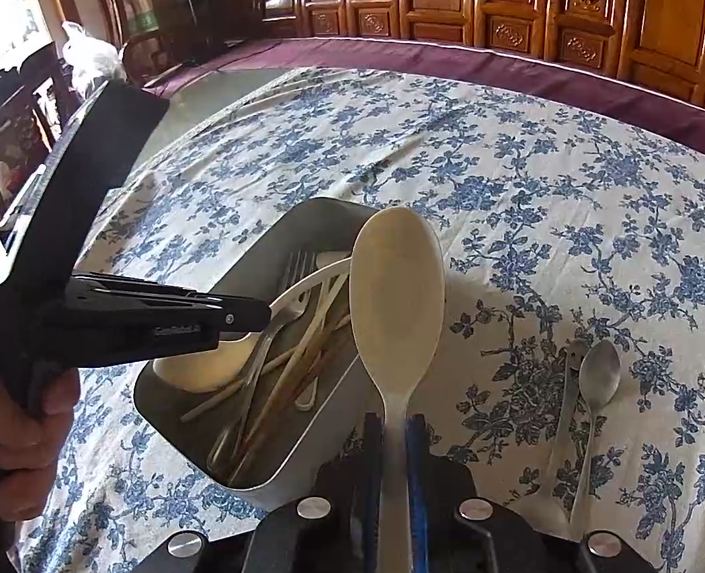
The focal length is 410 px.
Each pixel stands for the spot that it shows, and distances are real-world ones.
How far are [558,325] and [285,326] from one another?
198 millimetres

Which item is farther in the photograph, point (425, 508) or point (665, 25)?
point (665, 25)

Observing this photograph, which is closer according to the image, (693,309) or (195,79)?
(693,309)

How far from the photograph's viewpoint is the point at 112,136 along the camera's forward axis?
121 millimetres

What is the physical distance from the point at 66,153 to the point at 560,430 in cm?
27.9

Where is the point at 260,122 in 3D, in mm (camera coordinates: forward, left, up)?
(580, 141, 246)

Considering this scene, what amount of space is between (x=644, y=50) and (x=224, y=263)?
3.742ft

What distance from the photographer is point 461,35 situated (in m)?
1.083

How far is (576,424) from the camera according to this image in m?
0.217

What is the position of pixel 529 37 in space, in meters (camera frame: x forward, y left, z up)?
(0.959, -0.481, 0.734)

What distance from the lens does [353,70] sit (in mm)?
665

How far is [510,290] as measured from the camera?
0.971 ft

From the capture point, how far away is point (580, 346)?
0.252 meters

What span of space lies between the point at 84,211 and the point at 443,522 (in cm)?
14.3

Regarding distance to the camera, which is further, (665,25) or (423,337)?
(665,25)

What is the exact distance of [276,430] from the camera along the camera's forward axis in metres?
0.249

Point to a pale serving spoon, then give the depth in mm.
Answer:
[396,290], 137 mm

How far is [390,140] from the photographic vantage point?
471 mm
